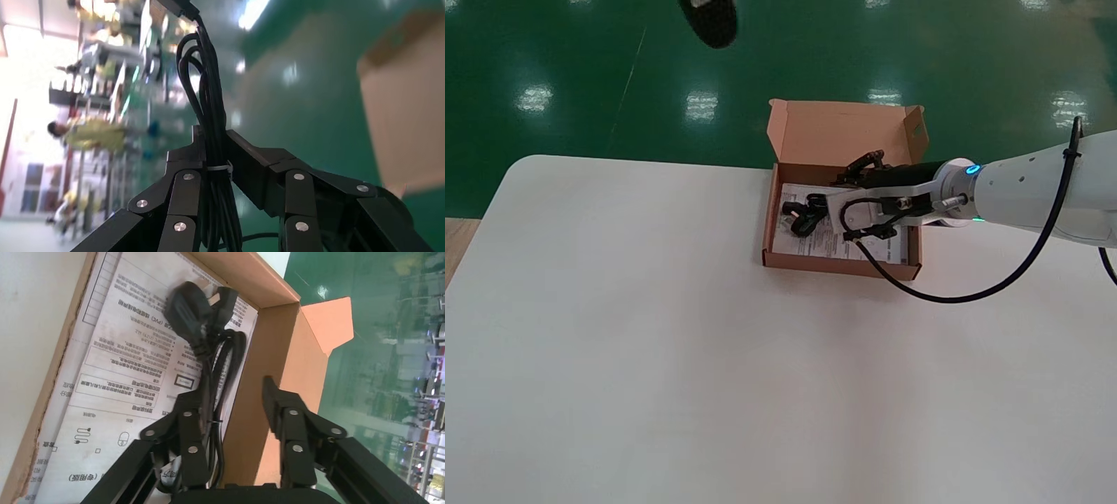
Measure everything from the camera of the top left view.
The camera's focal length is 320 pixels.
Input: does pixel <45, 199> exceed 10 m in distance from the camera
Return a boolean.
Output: False
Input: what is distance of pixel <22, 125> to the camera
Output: 4.96 m
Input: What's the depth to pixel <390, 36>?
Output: 0.58 m
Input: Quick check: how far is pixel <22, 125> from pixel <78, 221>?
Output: 1.88 m
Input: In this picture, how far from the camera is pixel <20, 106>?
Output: 5.04 m
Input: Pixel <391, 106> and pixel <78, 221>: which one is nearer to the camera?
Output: Pixel <391, 106>
